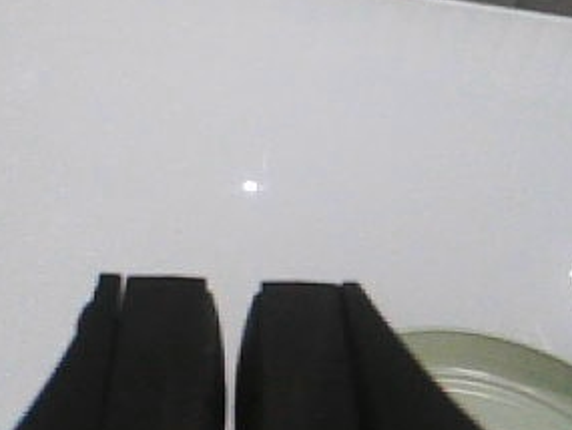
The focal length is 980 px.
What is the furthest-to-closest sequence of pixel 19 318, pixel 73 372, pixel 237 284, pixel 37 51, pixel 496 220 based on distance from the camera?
pixel 37 51 → pixel 496 220 → pixel 237 284 → pixel 19 318 → pixel 73 372

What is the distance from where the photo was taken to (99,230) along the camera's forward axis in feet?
1.78

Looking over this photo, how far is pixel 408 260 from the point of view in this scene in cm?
58.0

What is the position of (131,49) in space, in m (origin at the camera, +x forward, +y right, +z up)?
(0.705, -0.113, 0.120)

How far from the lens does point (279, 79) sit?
712 millimetres

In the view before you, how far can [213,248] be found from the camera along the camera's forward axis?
1.812 ft

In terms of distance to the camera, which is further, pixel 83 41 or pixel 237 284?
pixel 83 41

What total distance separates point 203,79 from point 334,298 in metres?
0.59

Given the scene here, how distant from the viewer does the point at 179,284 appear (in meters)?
0.11

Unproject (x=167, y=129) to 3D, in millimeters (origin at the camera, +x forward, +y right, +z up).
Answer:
(633, -77, 55)

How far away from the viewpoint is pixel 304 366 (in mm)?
100

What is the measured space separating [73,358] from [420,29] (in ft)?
2.48

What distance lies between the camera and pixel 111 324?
0.10 meters

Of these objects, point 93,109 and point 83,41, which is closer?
point 93,109

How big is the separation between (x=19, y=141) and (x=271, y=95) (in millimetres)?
188

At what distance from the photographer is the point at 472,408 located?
0.48 metres

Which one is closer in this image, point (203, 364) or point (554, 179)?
point (203, 364)

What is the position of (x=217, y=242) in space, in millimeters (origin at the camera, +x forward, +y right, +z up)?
(558, -39, -15)

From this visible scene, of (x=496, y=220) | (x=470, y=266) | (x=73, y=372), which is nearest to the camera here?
(x=73, y=372)

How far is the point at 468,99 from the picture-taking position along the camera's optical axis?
0.75 m

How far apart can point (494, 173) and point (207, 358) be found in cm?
59.3

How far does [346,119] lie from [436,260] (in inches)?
5.74

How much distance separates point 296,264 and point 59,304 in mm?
135
